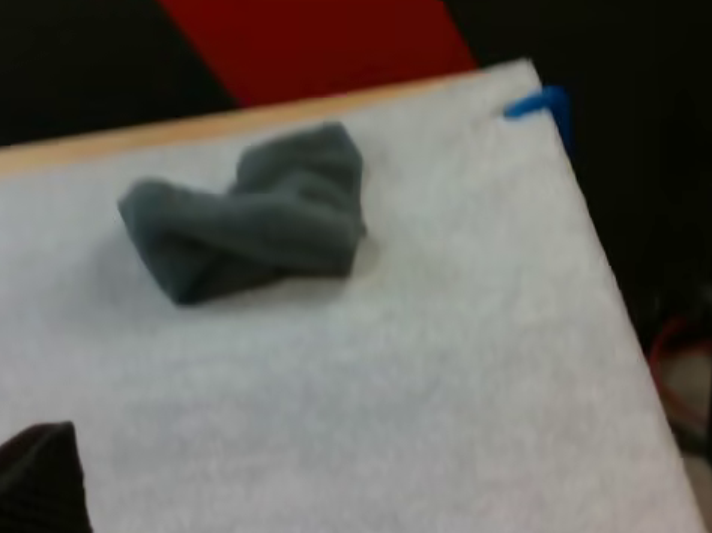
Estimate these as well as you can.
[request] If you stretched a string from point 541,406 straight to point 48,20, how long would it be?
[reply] 71.1 cm
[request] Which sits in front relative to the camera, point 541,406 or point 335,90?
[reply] point 541,406
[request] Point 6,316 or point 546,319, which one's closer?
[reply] point 546,319
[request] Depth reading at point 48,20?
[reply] 98.3 cm
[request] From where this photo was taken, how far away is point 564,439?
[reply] 51.8 cm
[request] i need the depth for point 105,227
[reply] 74.6 cm
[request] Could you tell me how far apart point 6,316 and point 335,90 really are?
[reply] 48.2 cm
